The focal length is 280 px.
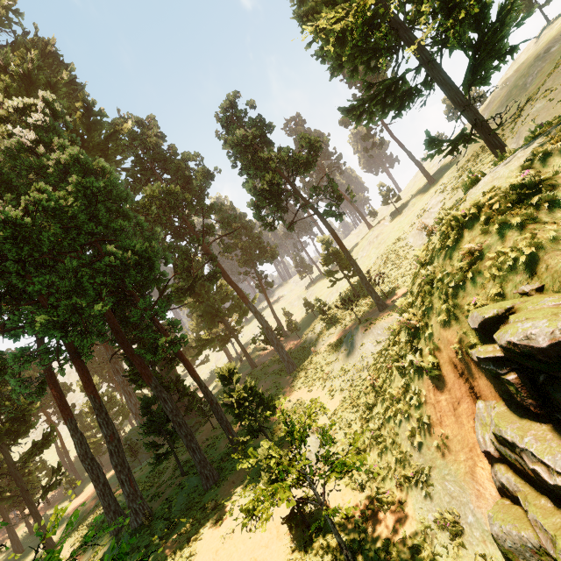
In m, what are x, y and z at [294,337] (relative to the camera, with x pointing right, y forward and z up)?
(2.19, 42.56, -8.58)

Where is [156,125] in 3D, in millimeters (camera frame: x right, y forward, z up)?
(-15352, 34719, 19150)

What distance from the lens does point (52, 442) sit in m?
27.4

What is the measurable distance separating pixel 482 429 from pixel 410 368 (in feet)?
9.33

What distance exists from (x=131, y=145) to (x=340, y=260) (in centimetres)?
2957

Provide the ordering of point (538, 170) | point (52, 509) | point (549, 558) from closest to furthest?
point (549, 558) < point (538, 170) < point (52, 509)

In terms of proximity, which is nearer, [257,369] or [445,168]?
[257,369]

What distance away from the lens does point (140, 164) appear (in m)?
32.2

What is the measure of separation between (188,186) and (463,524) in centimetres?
3537

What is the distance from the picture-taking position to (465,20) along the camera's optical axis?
49.0ft

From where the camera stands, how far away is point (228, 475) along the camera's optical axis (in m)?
17.2

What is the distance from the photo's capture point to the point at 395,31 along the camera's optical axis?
17547 mm

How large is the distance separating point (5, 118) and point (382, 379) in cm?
3071

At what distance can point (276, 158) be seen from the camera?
879 inches

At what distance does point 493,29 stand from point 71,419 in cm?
3304

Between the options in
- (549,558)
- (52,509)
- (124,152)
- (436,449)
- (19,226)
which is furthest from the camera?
(52,509)

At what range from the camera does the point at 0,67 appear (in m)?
27.3

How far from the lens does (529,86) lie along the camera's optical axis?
33000 millimetres

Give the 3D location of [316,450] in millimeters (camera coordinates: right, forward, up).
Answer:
(1817, 14359, -8683)

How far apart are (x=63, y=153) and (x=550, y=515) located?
28.5 meters

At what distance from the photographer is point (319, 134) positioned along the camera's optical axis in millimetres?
56906

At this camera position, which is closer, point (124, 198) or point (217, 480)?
point (217, 480)

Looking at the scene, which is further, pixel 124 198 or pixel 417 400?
pixel 124 198
